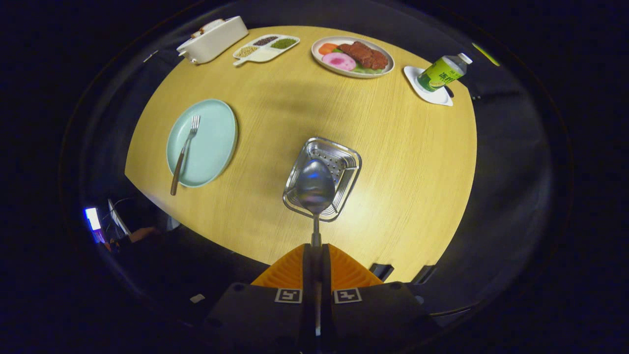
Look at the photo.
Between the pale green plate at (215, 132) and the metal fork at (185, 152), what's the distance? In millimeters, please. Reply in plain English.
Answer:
Looks like 100mm.
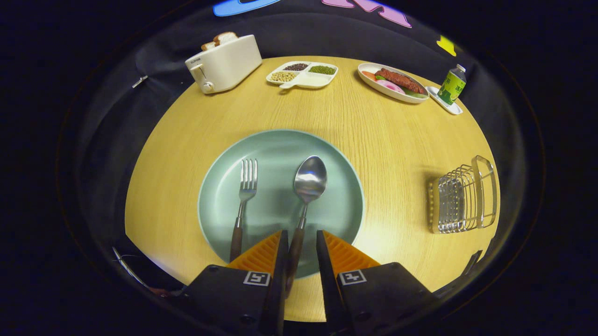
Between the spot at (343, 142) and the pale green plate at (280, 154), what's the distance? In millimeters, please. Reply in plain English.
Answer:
Looks like 96mm.
